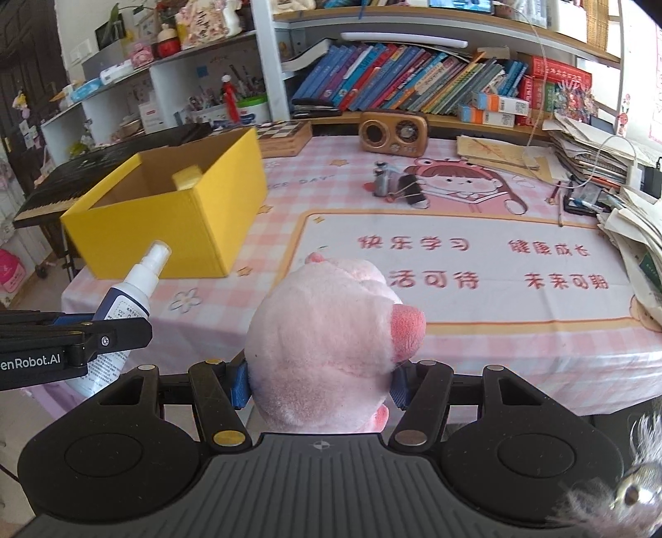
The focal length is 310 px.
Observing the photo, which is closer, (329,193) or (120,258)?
(120,258)

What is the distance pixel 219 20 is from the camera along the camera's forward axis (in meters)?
0.520

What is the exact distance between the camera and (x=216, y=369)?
0.318 ft

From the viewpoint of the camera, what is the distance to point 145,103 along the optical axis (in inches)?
32.37

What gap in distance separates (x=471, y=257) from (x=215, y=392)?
33.2 centimetres

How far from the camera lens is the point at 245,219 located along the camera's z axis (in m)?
0.405

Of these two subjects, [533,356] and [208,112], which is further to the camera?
[208,112]

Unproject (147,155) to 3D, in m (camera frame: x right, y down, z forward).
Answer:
(-0.306, -0.212, 0.459)

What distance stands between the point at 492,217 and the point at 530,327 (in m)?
0.198

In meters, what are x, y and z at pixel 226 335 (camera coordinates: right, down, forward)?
(-0.093, 0.060, 0.295)

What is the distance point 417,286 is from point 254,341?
23.4 centimetres

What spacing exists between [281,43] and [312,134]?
307 mm

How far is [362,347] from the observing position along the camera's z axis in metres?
0.101

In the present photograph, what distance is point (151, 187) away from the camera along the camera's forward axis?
0.500 m

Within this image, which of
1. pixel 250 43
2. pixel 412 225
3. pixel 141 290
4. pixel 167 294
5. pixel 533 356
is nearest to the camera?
pixel 141 290

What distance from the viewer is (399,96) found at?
2.230 ft

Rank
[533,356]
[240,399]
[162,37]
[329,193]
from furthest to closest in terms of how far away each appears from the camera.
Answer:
[162,37] > [329,193] > [533,356] > [240,399]

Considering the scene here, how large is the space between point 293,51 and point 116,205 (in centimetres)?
80.0

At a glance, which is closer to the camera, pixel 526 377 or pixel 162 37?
pixel 526 377

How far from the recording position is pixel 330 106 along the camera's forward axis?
70.9 centimetres

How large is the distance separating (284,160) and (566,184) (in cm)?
58.6

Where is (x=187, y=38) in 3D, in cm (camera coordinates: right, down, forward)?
(-34.2, -60.9, 56.4)

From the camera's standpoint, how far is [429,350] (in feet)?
0.826
